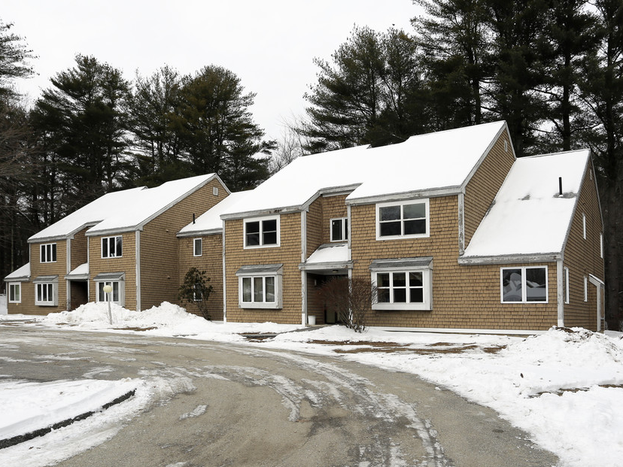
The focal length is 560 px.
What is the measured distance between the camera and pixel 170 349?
15.3m

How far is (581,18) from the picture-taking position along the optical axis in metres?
29.6

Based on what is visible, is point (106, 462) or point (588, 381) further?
point (588, 381)

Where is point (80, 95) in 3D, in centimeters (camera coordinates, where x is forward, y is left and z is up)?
(4706, 1913, 1150)

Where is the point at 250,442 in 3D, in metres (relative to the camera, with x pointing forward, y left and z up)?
(6.19, 0.66, -2.28)

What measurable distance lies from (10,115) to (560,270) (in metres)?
35.5

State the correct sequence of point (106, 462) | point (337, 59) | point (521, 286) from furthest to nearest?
point (337, 59)
point (521, 286)
point (106, 462)

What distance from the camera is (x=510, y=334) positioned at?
60.2ft

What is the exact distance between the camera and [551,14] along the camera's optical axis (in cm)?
3040

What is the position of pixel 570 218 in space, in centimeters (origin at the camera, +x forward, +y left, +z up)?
(1938, -896, 52)

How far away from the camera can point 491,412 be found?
7686mm

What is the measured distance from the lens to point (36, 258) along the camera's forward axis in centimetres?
3653

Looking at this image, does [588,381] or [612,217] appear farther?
[612,217]

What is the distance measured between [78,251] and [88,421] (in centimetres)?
3004

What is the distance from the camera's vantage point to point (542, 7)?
2956cm

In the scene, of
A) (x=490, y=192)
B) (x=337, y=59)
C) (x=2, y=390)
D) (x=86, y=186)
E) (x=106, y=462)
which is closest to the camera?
(x=106, y=462)

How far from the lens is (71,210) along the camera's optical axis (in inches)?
1839

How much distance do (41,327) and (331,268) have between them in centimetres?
1261

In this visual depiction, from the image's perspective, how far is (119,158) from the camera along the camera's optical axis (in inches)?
1917

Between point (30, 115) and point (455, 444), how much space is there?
48202 mm

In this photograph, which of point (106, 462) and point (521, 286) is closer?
point (106, 462)

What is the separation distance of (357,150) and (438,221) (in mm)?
8868

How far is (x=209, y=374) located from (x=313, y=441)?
16.7 feet
